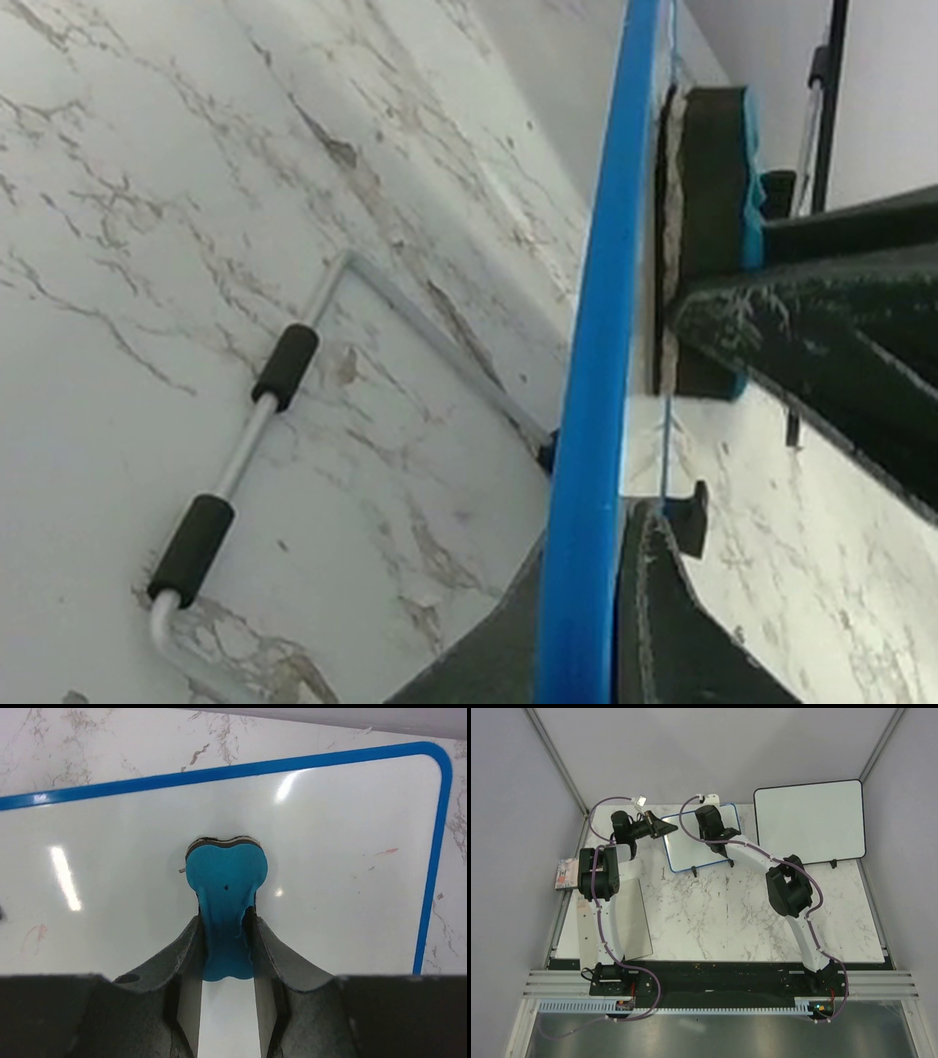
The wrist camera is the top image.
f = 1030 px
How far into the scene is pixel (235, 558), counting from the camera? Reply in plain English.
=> It's 25.5 cm away.
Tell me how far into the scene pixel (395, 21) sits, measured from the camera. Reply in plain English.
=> Estimated at 42.8 cm.
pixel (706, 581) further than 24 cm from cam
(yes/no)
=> Yes
